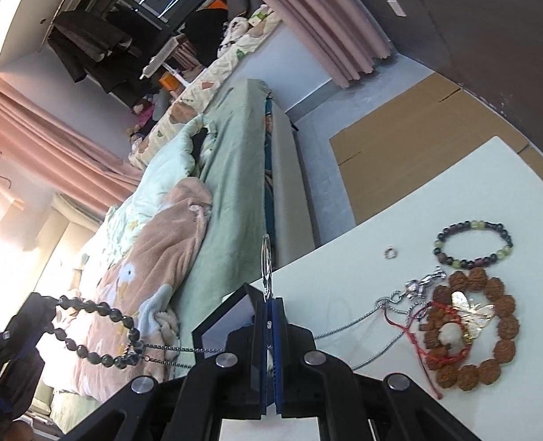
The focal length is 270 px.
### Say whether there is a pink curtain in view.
Yes, there is a pink curtain in view.

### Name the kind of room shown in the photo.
A bedroom or dorm room

### Please give distance of point [111, 116] from the green-sheeted bed at [235, 180].
84.3 inches

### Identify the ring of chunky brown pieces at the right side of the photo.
It is a beaded bracelet.

